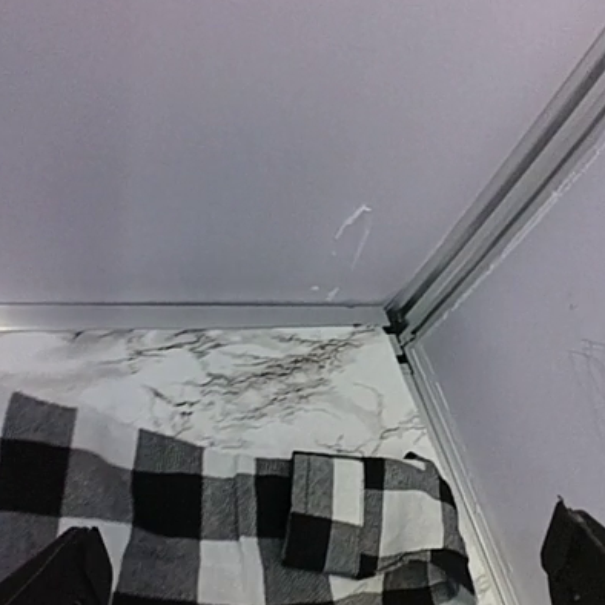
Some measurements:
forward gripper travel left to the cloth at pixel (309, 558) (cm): 11.4
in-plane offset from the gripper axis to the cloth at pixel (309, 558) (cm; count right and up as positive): (-0.4, -15.8)
